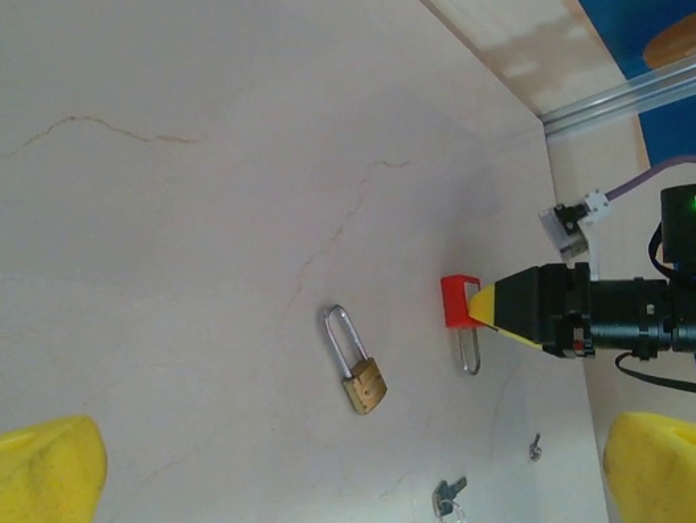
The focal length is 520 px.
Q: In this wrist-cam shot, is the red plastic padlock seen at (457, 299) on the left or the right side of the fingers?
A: right
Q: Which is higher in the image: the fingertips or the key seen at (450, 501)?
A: the fingertips
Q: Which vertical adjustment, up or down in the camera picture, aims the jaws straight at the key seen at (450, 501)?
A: down
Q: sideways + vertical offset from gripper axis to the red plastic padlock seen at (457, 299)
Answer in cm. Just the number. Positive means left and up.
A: [-9.5, -16.8]
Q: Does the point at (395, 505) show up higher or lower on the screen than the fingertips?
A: lower
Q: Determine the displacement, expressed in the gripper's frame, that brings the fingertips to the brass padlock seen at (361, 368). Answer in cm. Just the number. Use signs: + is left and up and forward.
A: [-0.8, -14.9, 20.7]
